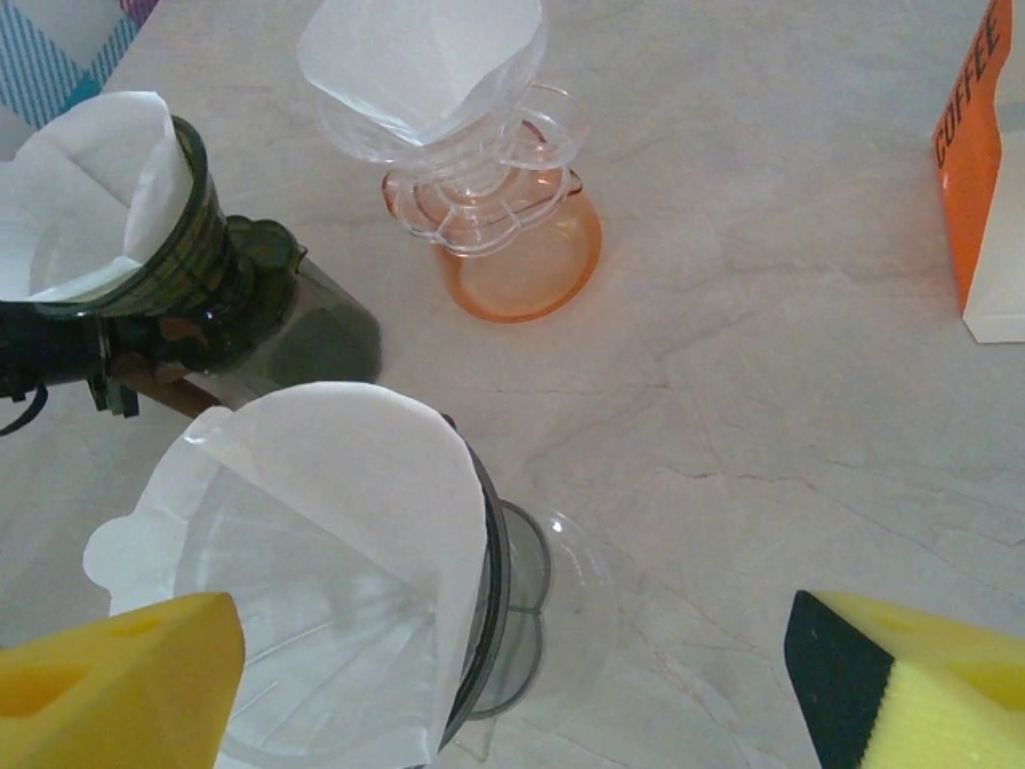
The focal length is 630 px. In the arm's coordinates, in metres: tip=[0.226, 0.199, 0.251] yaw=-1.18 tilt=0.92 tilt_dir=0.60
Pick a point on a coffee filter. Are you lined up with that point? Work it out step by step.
Coffee filter: at (329, 513)
Where the gripper would land if lowered vertically: (646, 659)
Offset right in the picture ≈ -0.081 m
Offset up in the picture ≈ 0.040 m
Picture right, in the arm's axes = (cos(yaw), sin(yaw)) = (cos(-1.18), sin(-1.18)) = (0.381, -0.925)
Picture up, in the arm's axes = (-sin(yaw), cos(yaw)) = (0.925, 0.381)
Move = offset right × picture right + offset up × picture up = -0.081 × (0.381, -0.925) + 0.040 × (0.925, 0.381) = (0.006, 0.090) m
New position = tip + move = (0.226, 0.199) + (0.006, 0.090) = (0.232, 0.289) m
Length of the move = √(0.006² + 0.090²) = 0.090 m
Lined up (within 0.02 m)? 0.090 ≥ 0.02, so no
